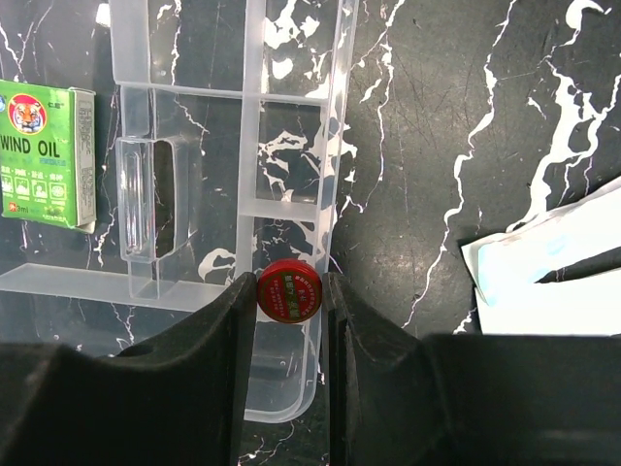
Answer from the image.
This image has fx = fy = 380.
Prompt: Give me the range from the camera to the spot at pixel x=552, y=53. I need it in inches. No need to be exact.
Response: About 6in.

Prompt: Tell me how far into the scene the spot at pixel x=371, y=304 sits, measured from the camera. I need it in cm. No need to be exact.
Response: About 19cm.

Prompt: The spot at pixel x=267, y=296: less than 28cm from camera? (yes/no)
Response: Yes.

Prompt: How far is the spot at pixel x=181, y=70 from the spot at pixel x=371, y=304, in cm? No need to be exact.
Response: About 14cm.

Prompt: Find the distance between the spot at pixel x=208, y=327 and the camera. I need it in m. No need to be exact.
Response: About 0.09m.

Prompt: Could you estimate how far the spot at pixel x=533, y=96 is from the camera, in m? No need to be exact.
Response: About 0.16m.

